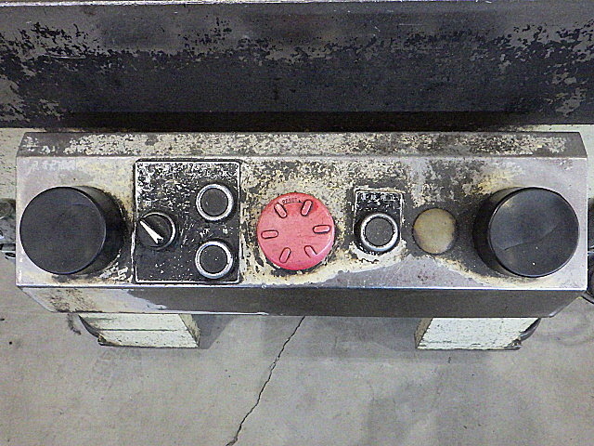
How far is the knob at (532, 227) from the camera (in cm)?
39.0
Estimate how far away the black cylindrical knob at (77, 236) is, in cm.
39.9
